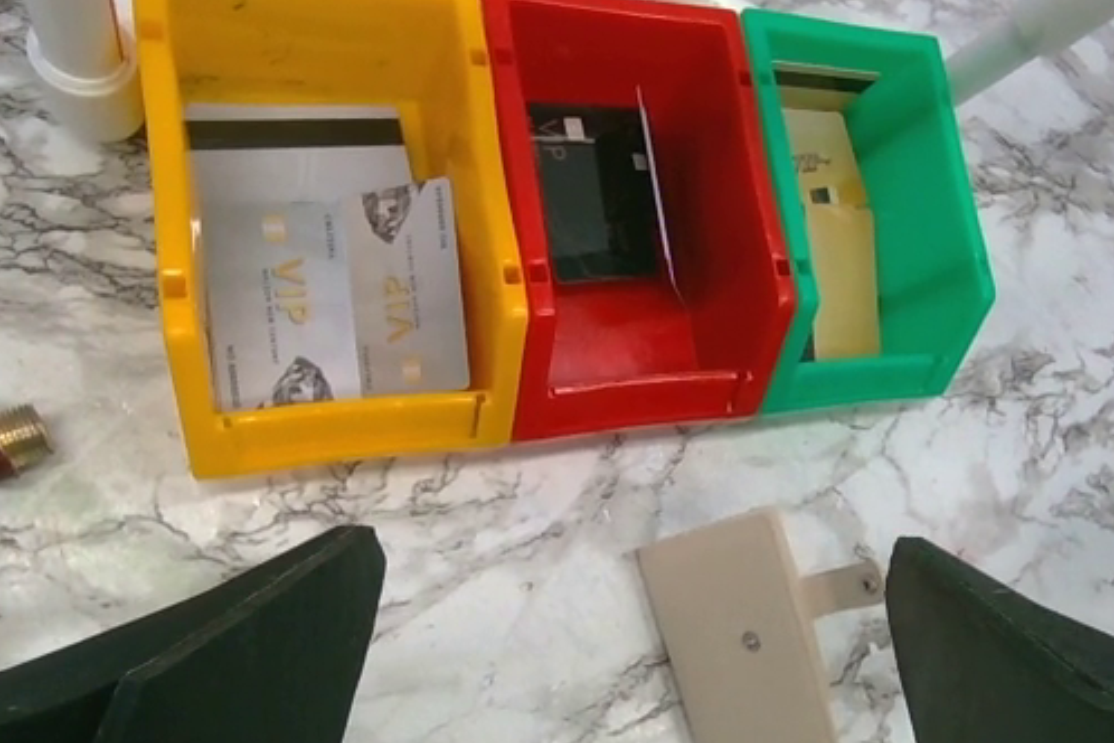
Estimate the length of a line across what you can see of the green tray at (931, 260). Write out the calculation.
Real size ≈ 18.2 cm
Opposite edges: (861, 28), (880, 399)
Size in pixels = sqrt((880 - 861)^2 + (399 - 28)^2) = 371 px
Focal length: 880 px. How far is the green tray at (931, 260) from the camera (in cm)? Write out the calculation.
Depth = focal length * real size / size in pixels = 880 * 18.2 / 371 = 43.2 cm
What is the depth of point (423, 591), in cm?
37.1
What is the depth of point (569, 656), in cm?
39.4
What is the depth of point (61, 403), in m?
0.33
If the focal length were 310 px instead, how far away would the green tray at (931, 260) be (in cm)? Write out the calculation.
Depth = focal length * real size / size in pixels = 310 * 18.2 / 371 = 15.2 cm
